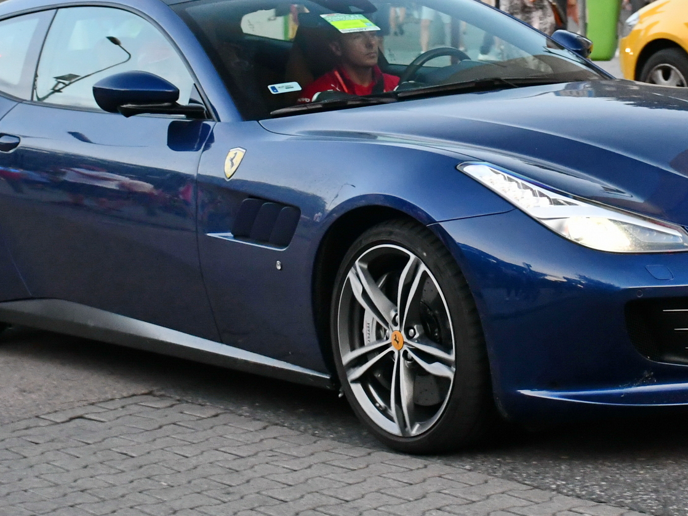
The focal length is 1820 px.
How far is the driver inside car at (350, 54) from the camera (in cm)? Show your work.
Edge pixels: (305, 85), (398, 85)
Real size ≈ 30.1 cm
Apparent size = 398 - 305 = 93 px
Distance = focal length × real size / apparent size = 1820 × 30.1 / 93 = 589.1 cm
